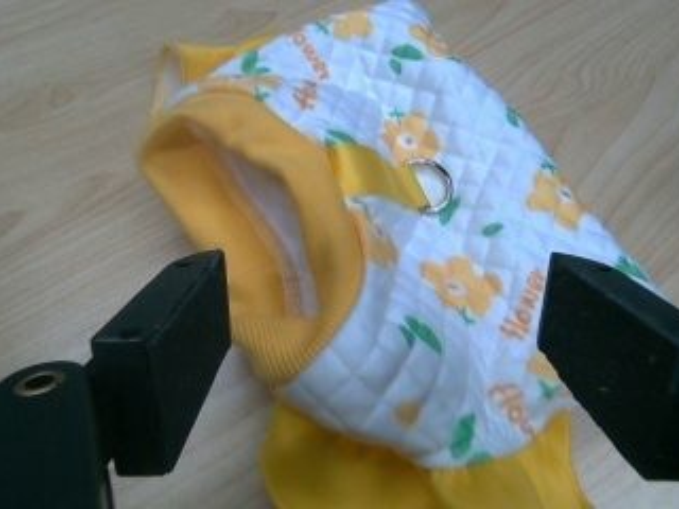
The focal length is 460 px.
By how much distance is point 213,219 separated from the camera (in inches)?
6.47

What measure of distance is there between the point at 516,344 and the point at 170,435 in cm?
11.5

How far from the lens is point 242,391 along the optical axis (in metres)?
0.161

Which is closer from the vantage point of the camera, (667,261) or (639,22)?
(667,261)

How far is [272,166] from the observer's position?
142 mm

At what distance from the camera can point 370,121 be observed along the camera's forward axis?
17.5cm

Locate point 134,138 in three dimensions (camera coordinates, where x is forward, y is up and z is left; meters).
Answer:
(0.213, 0.054, 0.095)

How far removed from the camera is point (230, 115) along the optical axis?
5.90 inches

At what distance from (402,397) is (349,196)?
0.063 metres

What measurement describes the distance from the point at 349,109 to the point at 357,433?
4.46 inches

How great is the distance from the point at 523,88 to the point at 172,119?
0.618ft

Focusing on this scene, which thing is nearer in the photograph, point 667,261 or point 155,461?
point 155,461

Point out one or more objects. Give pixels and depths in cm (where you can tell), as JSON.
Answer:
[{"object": "cloth", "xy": [385, 350], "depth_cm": 12.0}, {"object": "garment", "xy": [423, 244], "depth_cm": 16.6}, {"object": "metal ring", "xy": [433, 183]}]

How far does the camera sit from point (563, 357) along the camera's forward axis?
86mm

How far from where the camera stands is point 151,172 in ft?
0.546

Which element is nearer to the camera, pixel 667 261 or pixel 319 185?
pixel 319 185

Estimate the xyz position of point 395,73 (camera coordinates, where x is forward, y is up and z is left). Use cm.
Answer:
(18.6, 7.3, -2.3)

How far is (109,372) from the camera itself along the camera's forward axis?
65 millimetres
